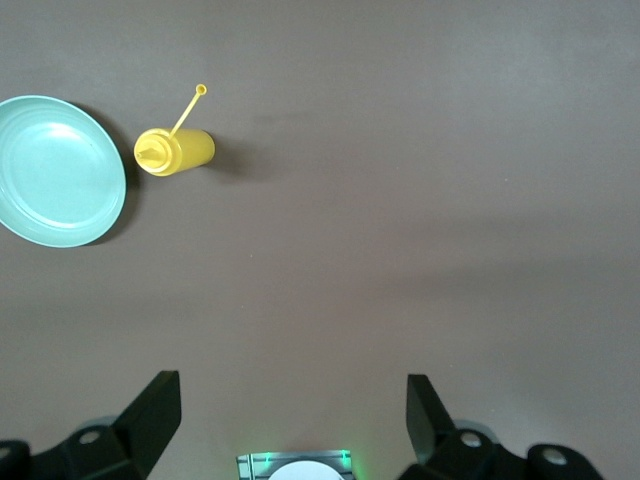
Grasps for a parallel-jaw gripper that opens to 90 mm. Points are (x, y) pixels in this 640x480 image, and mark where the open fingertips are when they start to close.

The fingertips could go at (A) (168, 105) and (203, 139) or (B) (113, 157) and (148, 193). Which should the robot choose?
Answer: A

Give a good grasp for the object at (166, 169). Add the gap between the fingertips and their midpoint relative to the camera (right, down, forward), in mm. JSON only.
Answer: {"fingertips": [[144, 122], [177, 180]], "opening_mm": 63, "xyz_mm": [-163, -91, 391]}

